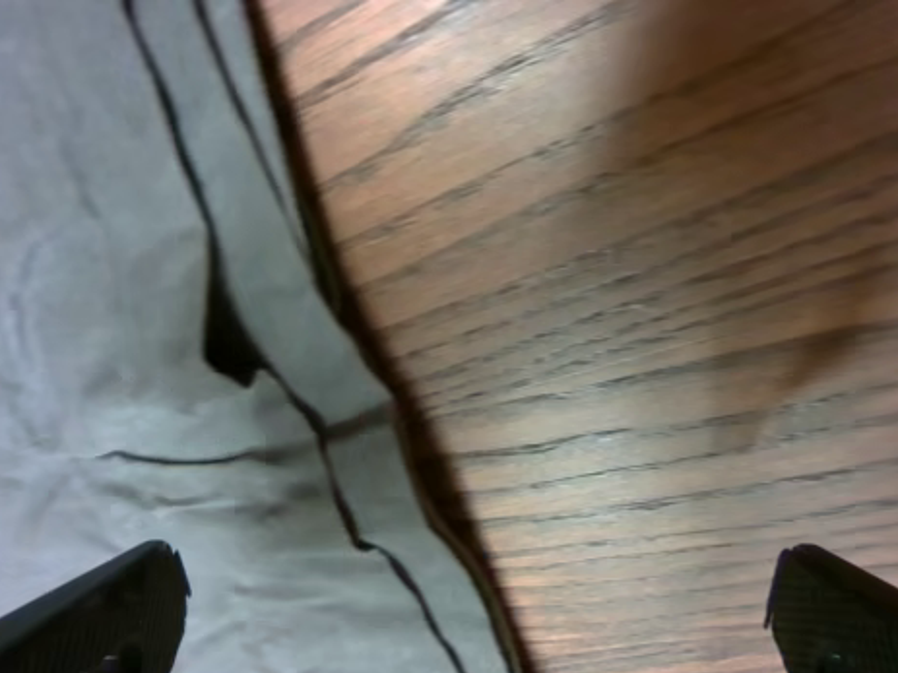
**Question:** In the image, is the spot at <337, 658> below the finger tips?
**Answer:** yes

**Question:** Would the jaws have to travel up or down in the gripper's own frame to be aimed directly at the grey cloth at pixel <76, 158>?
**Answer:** up

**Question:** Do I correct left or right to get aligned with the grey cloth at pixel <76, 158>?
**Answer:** left

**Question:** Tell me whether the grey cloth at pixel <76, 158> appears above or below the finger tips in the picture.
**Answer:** above

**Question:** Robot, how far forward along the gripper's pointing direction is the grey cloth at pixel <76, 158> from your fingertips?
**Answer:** approximately 1.6 inches

